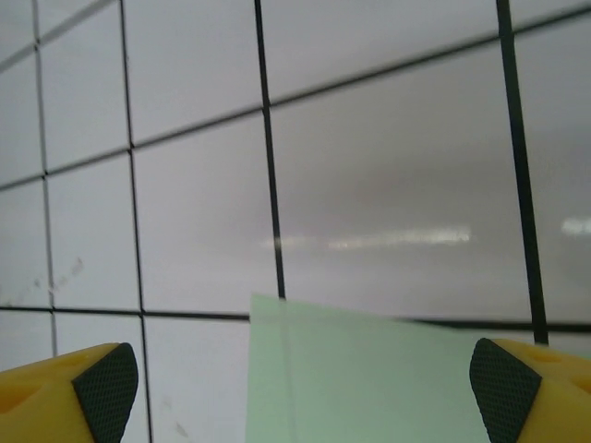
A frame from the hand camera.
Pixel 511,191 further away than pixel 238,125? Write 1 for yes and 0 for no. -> 0
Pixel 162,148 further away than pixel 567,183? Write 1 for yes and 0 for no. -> 1
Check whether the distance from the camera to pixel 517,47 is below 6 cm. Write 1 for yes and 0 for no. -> 0
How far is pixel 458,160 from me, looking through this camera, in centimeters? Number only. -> 13.3
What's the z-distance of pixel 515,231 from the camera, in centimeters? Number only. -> 12.4
